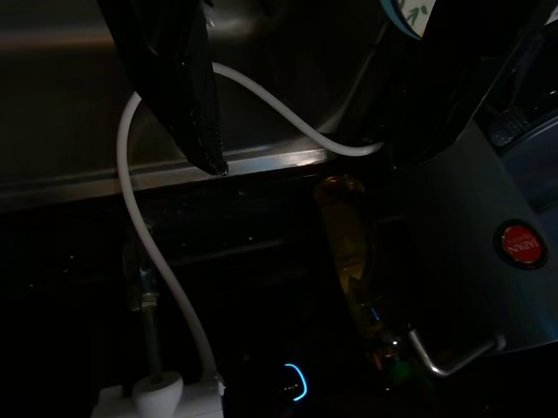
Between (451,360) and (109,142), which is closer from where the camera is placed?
(451,360)

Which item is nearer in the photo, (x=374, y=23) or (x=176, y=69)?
(x=176, y=69)

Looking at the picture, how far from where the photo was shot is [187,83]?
7.0 cm

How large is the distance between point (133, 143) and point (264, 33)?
0.219m

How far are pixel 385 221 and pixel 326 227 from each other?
77 millimetres

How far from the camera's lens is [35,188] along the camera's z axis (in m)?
0.362

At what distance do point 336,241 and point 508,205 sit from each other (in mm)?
192

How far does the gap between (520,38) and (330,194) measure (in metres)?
0.403

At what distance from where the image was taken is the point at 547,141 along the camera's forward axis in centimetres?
45.5

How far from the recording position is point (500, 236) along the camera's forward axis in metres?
0.314

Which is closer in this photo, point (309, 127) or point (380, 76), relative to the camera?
point (380, 76)

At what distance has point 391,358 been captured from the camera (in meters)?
0.405

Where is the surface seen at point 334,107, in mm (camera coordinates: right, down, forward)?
(65, -119, 381)

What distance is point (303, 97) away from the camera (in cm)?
40.4

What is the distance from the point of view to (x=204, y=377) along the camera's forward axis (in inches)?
10.52

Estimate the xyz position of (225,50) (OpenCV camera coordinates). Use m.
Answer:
(-0.065, -0.213, 0.442)

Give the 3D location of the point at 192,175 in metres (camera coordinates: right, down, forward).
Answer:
(-0.097, -0.046, 0.403)

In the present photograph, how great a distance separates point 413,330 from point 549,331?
140mm

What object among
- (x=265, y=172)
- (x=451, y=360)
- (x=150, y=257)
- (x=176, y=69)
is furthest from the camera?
(x=265, y=172)

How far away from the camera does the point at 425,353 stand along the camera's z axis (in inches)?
9.45

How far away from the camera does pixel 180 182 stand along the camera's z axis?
40.5 centimetres

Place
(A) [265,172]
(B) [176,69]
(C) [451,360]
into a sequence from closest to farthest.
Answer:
(B) [176,69]
(C) [451,360]
(A) [265,172]

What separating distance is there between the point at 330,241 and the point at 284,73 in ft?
0.715
